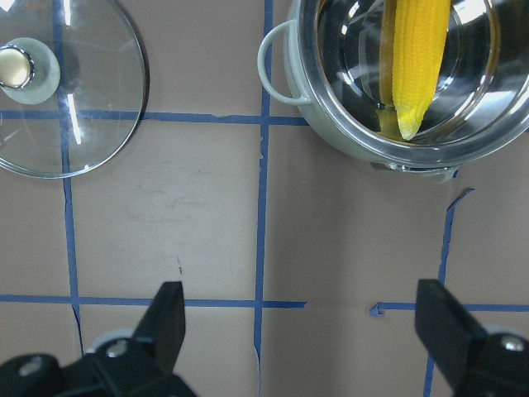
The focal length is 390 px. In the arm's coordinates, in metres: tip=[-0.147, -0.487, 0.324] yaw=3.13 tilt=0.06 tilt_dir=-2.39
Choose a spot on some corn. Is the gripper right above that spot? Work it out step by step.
Corn: at (421, 20)
Spot straight below the gripper: (275, 185)
Gap right in the picture ~ 0.136 m
Gap up in the picture ~ 0.166 m
Picture right, in the arm's axes = (cos(yaw), sin(yaw)) = (cos(3.13), sin(3.13)) = (-1.000, 0.012)
Picture up, in the arm's axes = (-sin(yaw), cos(yaw)) = (-0.012, -1.000)
Move = gap right * picture right + gap up * picture up = 0.136 * (-1.000, 0.012) + 0.166 * (-0.012, -1.000) = (-0.138, -0.164) m
New position = tip + move = (-0.147, -0.487) + (-0.138, -0.164) = (-0.285, -0.651) m
Length of the move = sqrt((-0.138)**2 + (-0.164)**2) = 0.214 m
Lined up (within 0.02 m)? 0.214 >= 0.02, so no
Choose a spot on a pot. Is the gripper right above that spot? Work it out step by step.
Pot: at (478, 112)
Spot straight below the gripper: (275, 185)
Gap right in the picture ~ 0.201 m
Gap up in the picture ~ 0.081 m
Picture right, in the arm's axes = (cos(yaw), sin(yaw)) = (cos(3.13), sin(3.13)) = (-1.000, 0.012)
Picture up, in the arm's axes = (-sin(yaw), cos(yaw)) = (-0.012, -1.000)
Move = gap right * picture right + gap up * picture up = 0.201 * (-1.000, 0.012) + 0.081 * (-0.012, -1.000) = (-0.202, -0.079) m
New position = tip + move = (-0.147, -0.487) + (-0.202, -0.079) = (-0.349, -0.566) m
Length of the move = sqrt((-0.202)**2 + (-0.079)**2) = 0.217 m
Lined up (within 0.02 m)? 0.217 >= 0.02, so no
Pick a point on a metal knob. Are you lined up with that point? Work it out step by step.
Metal knob: at (17, 70)
Spot straight below the gripper: (275, 185)
Gap right in the picture ~ -0.256 m
Gap up in the picture ~ 0.130 m
Picture right, in the arm's axes = (cos(yaw), sin(yaw)) = (cos(3.13), sin(3.13)) = (-1.000, 0.012)
Picture up, in the arm's axes = (-sin(yaw), cos(yaw)) = (-0.012, -1.000)
Move = gap right * picture right + gap up * picture up = -0.256 * (-1.000, 0.012) + 0.130 * (-0.012, -1.000) = (0.254, -0.133) m
New position = tip + move = (-0.147, -0.487) + (0.254, -0.133) = (0.107, -0.620) m
Length of the move = sqrt(0.254**2 + (-0.133)**2) = 0.287 m
Lined up (within 0.02 m)? 0.287 >= 0.02, so no
